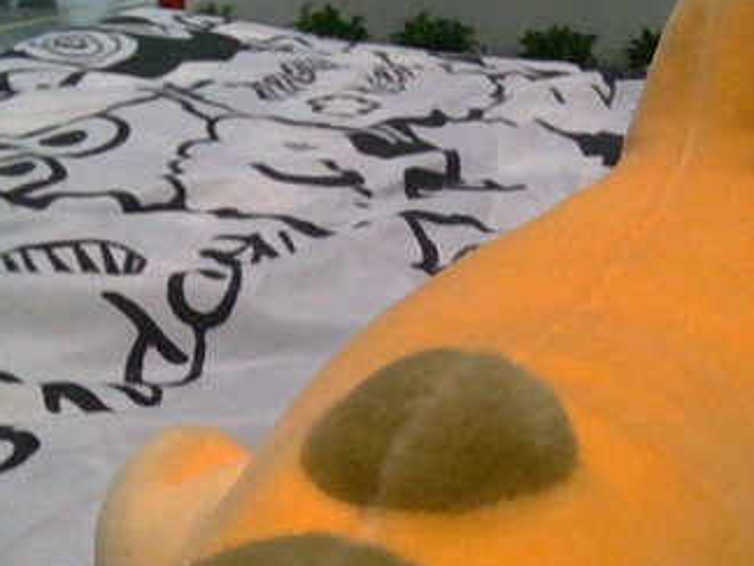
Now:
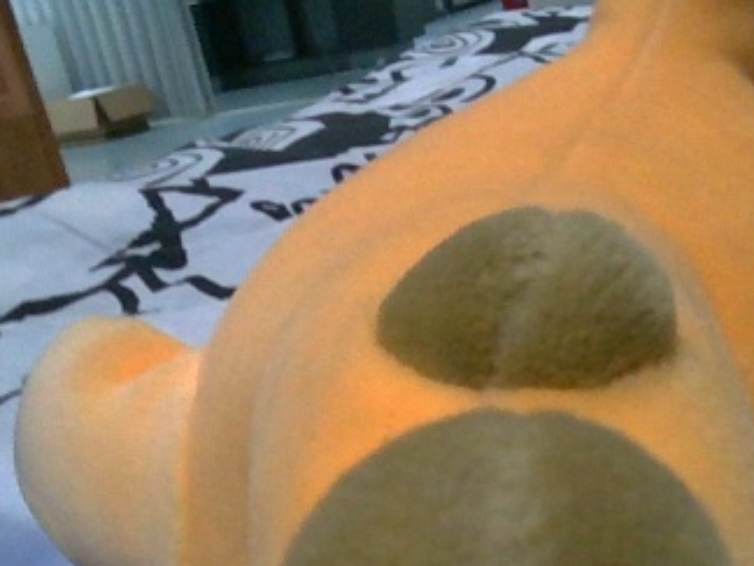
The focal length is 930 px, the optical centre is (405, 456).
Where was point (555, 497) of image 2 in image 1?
moved
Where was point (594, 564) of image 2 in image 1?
moved
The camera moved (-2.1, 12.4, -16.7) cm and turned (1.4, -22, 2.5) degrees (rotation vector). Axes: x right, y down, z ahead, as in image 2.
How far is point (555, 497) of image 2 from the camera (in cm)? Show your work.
In image 1: it moved, so can't triangulate
Estimated depth ≈ 8.2 cm
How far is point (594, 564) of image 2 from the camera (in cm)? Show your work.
In image 1: it moved, so can't triangulate
Estimated depth ≈ 8.1 cm
